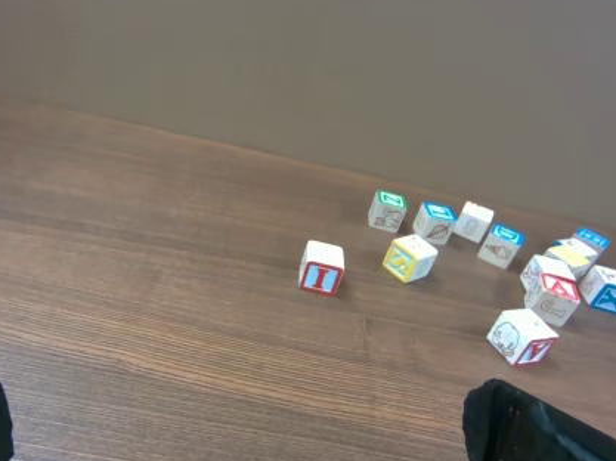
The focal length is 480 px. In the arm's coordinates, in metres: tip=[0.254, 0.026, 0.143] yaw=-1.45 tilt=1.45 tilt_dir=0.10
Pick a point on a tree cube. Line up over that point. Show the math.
Tree cube: pixel (522, 337)
Going straight down, the gripper lands: below the image
Error right in the image ≈ 0.231 m
Error up in the image ≈ 0.197 m
Image right, in the arm's axes = (cos(yaw), sin(yaw)) = (cos(-1.45), sin(-1.45)) = (0.121, -0.993)
Image up, in the arm's axes = (-sin(yaw), cos(yaw)) = (0.993, 0.121)
Move = error right × image right + error up × image up = 0.231 × (0.121, -0.993) + 0.197 × (0.993, 0.121) = (0.224, -0.206) m
Target = tip + move = (0.254, 0.026) + (0.224, -0.206) = (0.478, -0.180) m
Distance to move = √(0.224² + (-0.206)²) = 0.304 m
Lined up to begin with (within 0.02 m)? 0.304 ≥ 0.02, so no
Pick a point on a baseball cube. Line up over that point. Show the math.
Baseball cube: pixel (408, 262)
Going straight down, the gripper lands: below the image
Error right in the image ≈ 0.169 m
Error up in the image ≈ 0.283 m
Image right, in the arm's axes = (cos(yaw), sin(yaw)) = (cos(-1.45), sin(-1.45)) = (0.121, -0.993)
Image up, in the arm's axes = (-sin(yaw), cos(yaw)) = (0.993, 0.121)
Move = error right × image right + error up × image up = 0.169 × (0.121, -0.993) + 0.283 × (0.993, 0.121) = (0.301, -0.134) m
Target = tip + move = (0.254, 0.026) + (0.301, -0.134) = (0.555, -0.108) m
Distance to move = √(0.301² + (-0.134)²) = 0.329 m
Lined up to begin with (within 0.02 m)? 0.329 ≥ 0.02, so no
